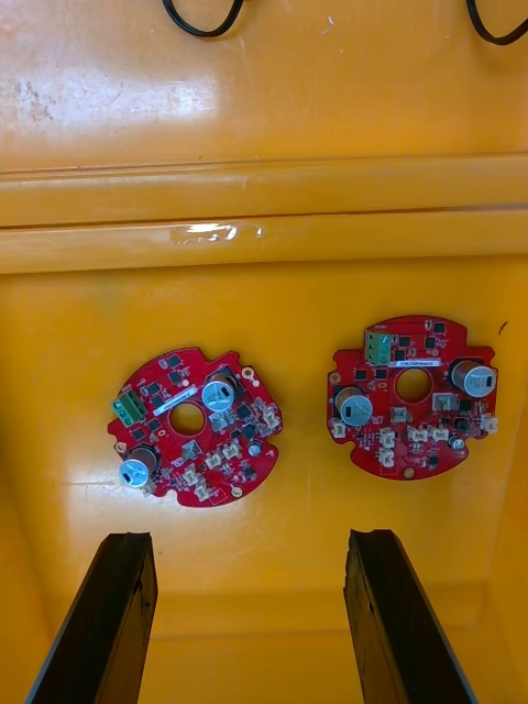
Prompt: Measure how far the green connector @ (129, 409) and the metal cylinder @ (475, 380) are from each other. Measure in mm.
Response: 175 millimetres.

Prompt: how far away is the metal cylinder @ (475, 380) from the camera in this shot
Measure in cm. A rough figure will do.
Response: 21 centimetres.

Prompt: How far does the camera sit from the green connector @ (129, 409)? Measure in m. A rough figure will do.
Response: 0.22 metres.

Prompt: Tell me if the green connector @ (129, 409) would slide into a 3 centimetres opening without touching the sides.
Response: Yes.

